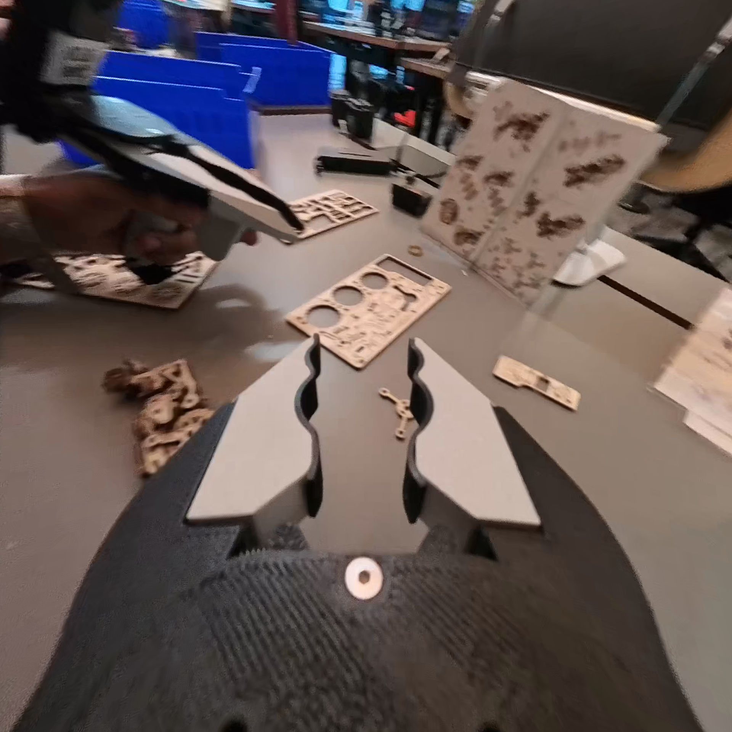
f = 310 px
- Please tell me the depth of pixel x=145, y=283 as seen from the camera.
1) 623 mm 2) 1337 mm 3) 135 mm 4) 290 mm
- 4)
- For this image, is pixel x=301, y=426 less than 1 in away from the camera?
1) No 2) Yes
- 1)
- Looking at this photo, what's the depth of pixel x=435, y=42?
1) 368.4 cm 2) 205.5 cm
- 2)
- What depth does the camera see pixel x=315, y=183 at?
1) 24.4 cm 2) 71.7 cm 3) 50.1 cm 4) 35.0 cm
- 3)
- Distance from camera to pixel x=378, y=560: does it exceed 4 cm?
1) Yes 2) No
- 1)
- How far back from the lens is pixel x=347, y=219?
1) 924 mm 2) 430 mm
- 2)
